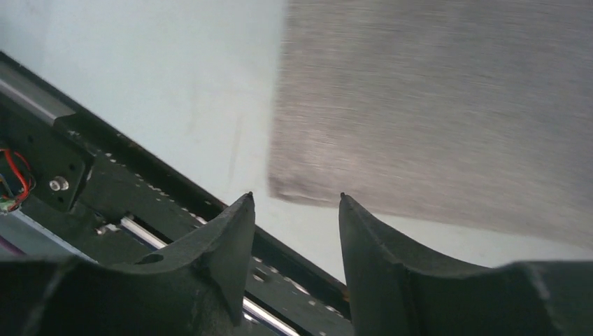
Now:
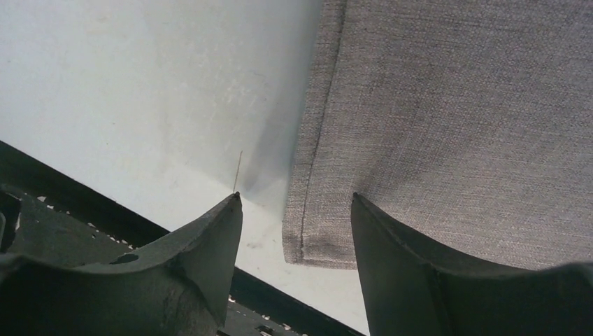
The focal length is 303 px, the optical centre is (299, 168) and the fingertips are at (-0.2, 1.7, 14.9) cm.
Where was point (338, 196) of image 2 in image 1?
[304, 146]
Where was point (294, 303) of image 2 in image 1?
[279, 245]
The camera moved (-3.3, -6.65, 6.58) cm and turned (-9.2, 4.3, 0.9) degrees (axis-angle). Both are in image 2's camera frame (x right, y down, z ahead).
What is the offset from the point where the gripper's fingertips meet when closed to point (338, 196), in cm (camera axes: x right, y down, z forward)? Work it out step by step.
Match in image 1: (304, 146)
Lens distortion: small
With the camera's turn undone = (304, 146) rotated by (9.2, -4.3, -0.9) degrees = (280, 96)
Shift in y = 96 - 196 = -100 px
Pixels from centre = 96 - 168 = -72 px
Depth = (focal length * move down - pixels from centre * move ahead) / shift = (303 * (-6.65) - (-72) * 6.58) / (-100) = (-2014.95 - (-473.76)) / (-100) = -1541.19 / (-100) = 15.4 cm
Right of the camera = (x - centre x) * depth / focal length = (338 - 299) * 15.4 / 303 = 2.0 cm
Down from the camera = (y - centre y) * depth / focal length = (196 - 168) * 15.4 / 303 = 1.4 cm
From the fingertips = (right, down, depth) - fingertips = (2.0, 1.4, 15.4) - (-0.2, 1.7, 14.9) = (2.2, -0.3, 0.5) cm
Would the fingertips close on that exact spot? maybe
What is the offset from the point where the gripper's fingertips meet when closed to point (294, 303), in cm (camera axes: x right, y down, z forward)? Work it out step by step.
Match in image 1: (279, 245)
Lens distortion: small
With the camera's turn undone = (279, 245) rotated by (9.2, -4.3, -0.9) degrees = (258, 196)
Shift in y = 196 - 303 = -107 px
Pixels from centre = 196 - 168 = 28 px
Depth = (focal length * move down - pixels from centre * move ahead) / shift = (303 * (-6.65) - 28 * 6.58) / (-107) = (-2014.95 - 184.24) / (-107) = -2199.19 / (-107) = 20.6 cm
Right of the camera = (x - centre x) * depth / focal length = (294 - 299) * 20.6 / 303 = -0.3 cm
Down from the camera = (y - centre y) * depth / focal length = (303 - 168) * 20.6 / 303 = 9.2 cm
From the fingertips = (right, down, depth) - fingertips = (-0.3, 9.2, 20.6) - (-0.2, 1.7, 14.9) = (-0.1, 7.5, 5.7) cm
Would the fingertips close on that exact spot? no
